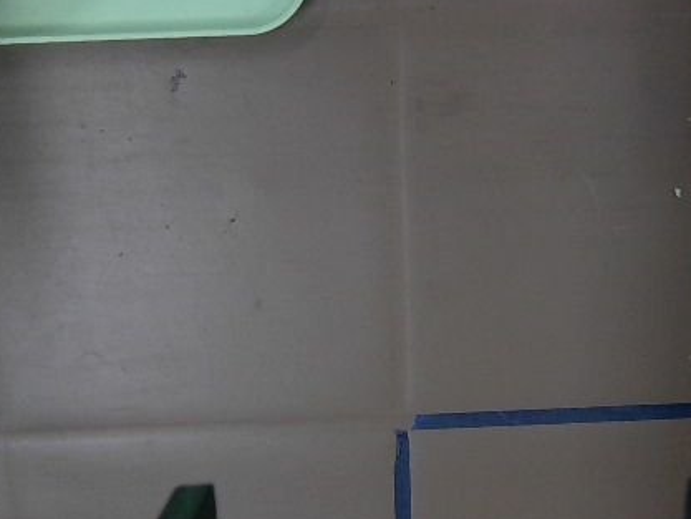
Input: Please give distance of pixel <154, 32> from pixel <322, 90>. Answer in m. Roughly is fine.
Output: Approximately 0.09 m.
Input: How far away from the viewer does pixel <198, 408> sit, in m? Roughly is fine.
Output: Approximately 0.47 m.
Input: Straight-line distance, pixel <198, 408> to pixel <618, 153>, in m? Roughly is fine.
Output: Approximately 0.28 m.
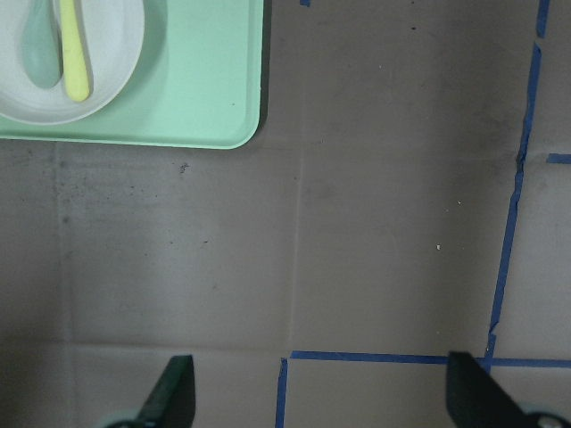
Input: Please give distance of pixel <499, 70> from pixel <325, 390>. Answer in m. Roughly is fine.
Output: Approximately 0.40 m.
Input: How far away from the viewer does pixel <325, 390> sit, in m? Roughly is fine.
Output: Approximately 0.48 m.
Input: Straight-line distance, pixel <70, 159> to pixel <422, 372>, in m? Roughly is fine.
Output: Approximately 0.45 m.
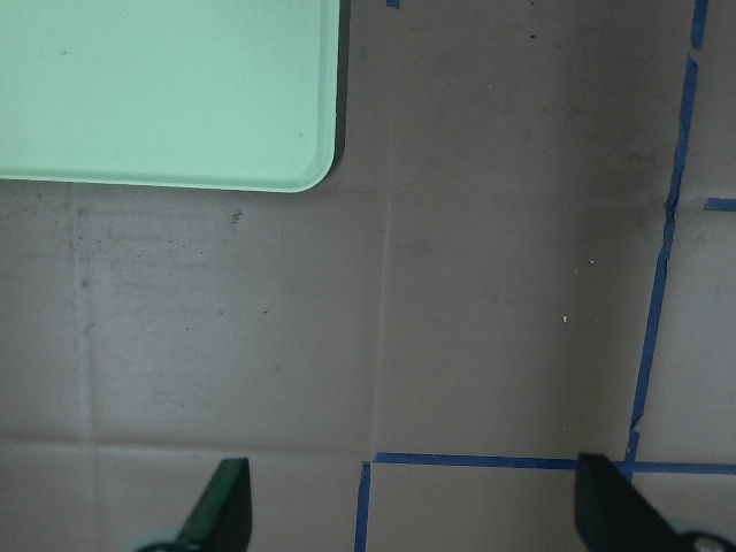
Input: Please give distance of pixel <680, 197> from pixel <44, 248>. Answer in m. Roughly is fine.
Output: Approximately 0.52 m.
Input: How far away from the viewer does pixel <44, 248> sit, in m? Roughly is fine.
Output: Approximately 0.43 m.
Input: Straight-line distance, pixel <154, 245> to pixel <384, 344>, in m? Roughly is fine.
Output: Approximately 0.20 m.
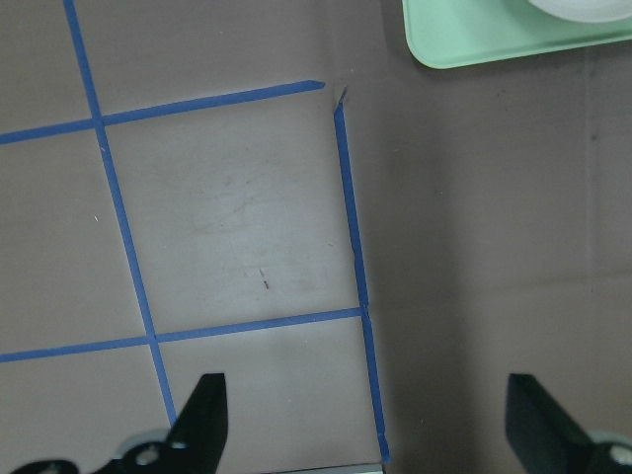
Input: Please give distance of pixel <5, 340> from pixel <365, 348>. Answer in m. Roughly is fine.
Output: Approximately 0.41 m.
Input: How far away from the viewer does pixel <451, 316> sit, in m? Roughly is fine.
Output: Approximately 0.50 m.
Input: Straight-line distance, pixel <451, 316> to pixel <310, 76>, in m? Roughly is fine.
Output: Approximately 0.29 m.
